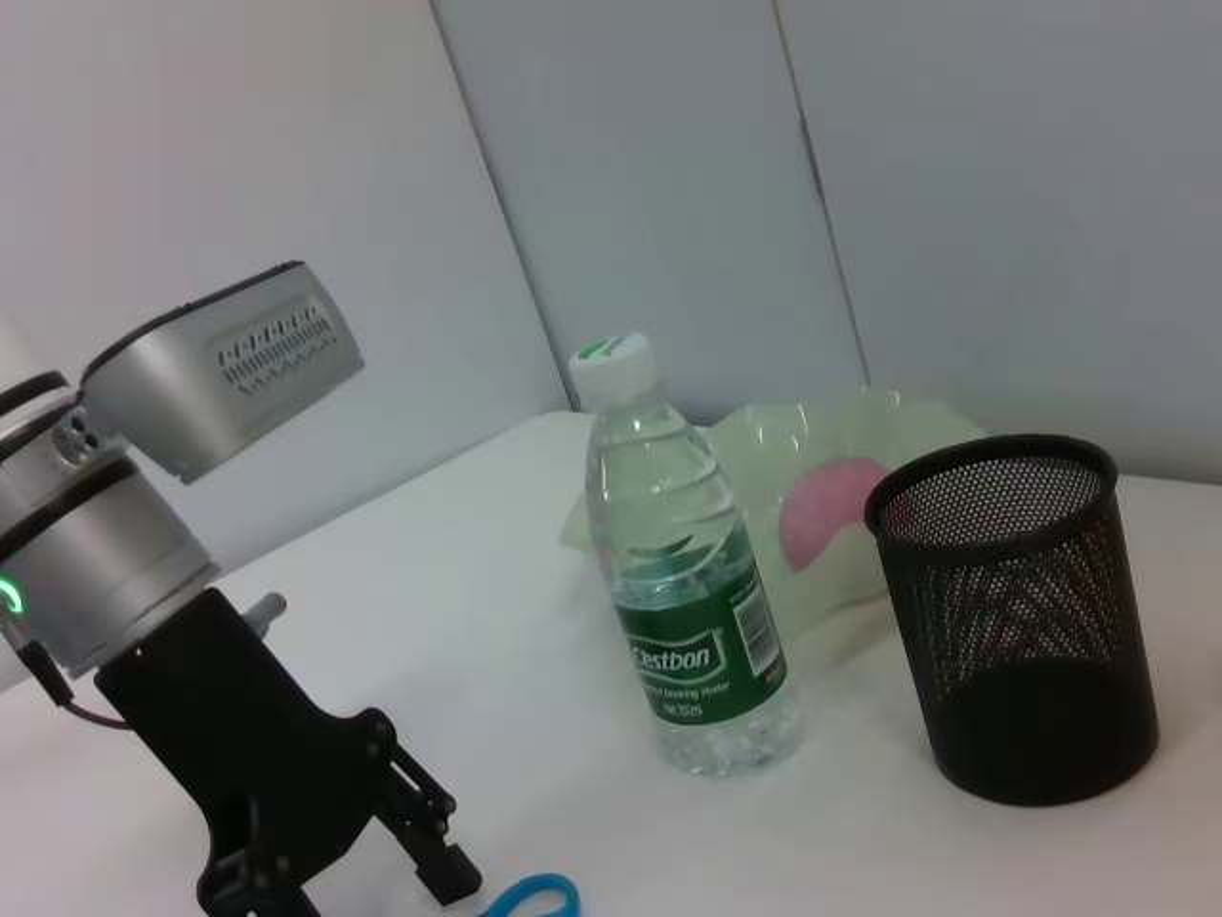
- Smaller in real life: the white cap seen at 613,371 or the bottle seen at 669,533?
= white cap
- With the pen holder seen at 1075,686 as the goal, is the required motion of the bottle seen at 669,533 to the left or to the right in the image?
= right
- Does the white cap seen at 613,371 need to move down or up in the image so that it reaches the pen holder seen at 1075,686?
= down
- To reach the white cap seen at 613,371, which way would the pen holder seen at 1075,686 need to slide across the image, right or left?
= left
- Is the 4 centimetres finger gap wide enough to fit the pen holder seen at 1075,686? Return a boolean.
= False
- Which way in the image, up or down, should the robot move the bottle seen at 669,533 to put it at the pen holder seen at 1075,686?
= down
